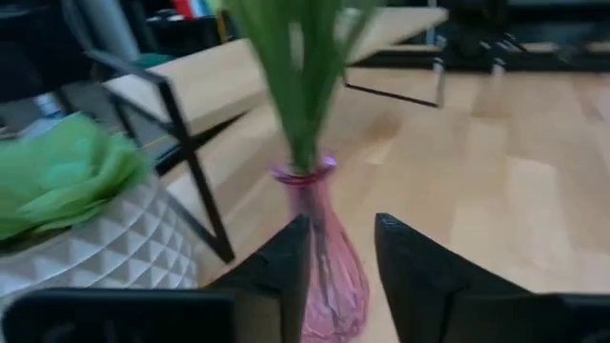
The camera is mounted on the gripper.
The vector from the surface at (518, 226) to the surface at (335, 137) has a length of 26.7 centimeters.
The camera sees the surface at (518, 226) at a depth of 29.6 centimeters.
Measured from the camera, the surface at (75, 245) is 17.6 centimeters away.
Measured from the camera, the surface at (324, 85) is 12.9 centimeters away.
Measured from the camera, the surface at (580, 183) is 33.1 centimeters away.
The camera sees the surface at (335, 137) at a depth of 47.9 centimeters.
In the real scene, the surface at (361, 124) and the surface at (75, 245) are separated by 41.4 centimeters, point to point.
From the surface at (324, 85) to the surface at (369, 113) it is 41.6 centimeters.
